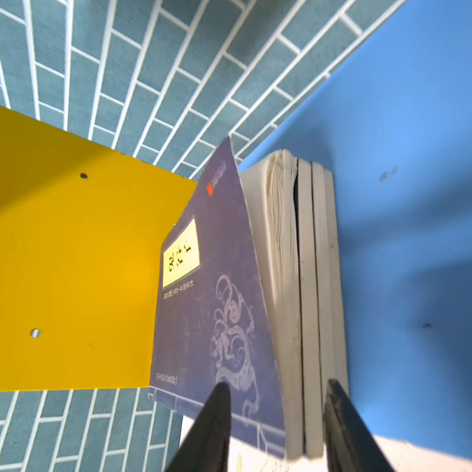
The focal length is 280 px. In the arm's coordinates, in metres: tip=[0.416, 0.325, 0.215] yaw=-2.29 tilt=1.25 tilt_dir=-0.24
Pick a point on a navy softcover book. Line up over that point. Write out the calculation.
Navy softcover book: at (214, 346)
Where the gripper would land: (370, 398)
Offset right in the image ≈ -0.061 m
Offset up in the image ≈ 0.025 m
Image right, in the arm's axes = (cos(yaw), sin(yaw)) = (cos(-2.29), sin(-2.29)) = (-0.659, -0.752)
Image up, in the arm's axes = (-sin(yaw), cos(yaw)) = (0.752, -0.659)
Move = offset right × image right + offset up × image up = -0.061 × (-0.659, -0.752) + 0.025 × (0.752, -0.659) = (0.059, 0.029) m
New position = tip + move = (0.416, 0.325) + (0.059, 0.029) = (0.475, 0.354) m
Distance to move = √(0.059² + 0.029²) = 0.066 m
Lined up to begin with (within 0.02 m)? 0.066 ≥ 0.02, so no
